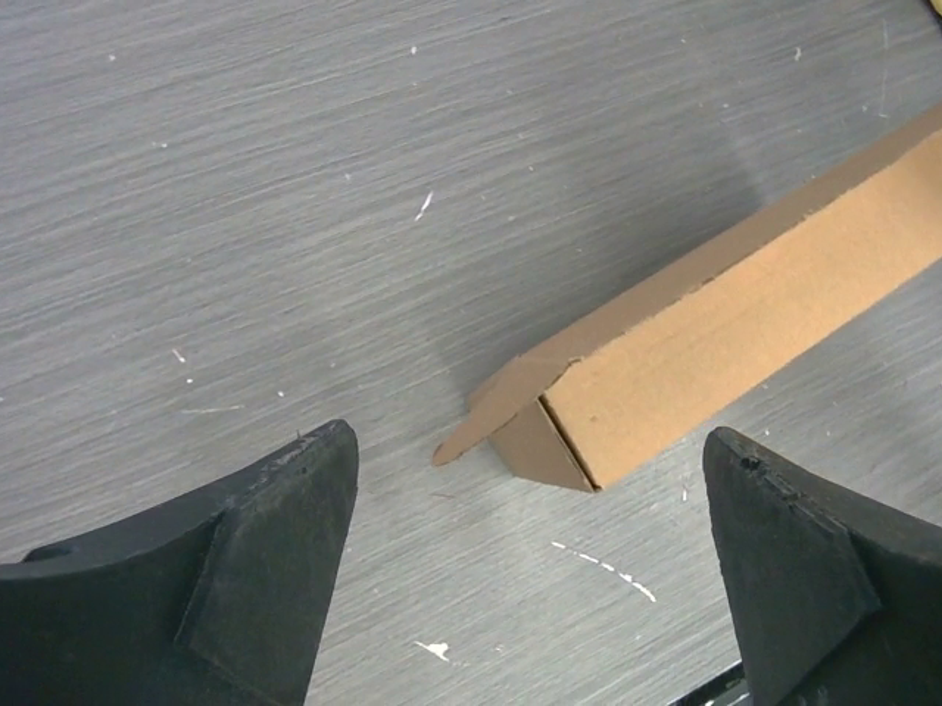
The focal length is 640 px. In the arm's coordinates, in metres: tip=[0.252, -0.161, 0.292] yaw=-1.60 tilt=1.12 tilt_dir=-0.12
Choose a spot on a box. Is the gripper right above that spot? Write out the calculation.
Box: at (610, 390)
Where the gripper would land: (456, 484)
Error right in the image ≈ 0.048 m
Error up in the image ≈ 0.029 m
Image right, in the arm's axes = (cos(yaw), sin(yaw)) = (cos(-1.60), sin(-1.60)) = (-0.029, -1.000)
Image up, in the arm's axes = (-sin(yaw), cos(yaw)) = (1.000, -0.029)
Move = error right × image right + error up × image up = 0.048 × (-0.029, -1.000) + 0.029 × (1.000, -0.029) = (0.028, -0.049) m
Goal = tip + move = (0.252, -0.161) + (0.028, -0.049) = (0.280, -0.210) m
Distance to move = √(0.028² + (-0.049)²) = 0.056 m
Lined up (within 0.02 m)? 0.056 ≥ 0.02, so no
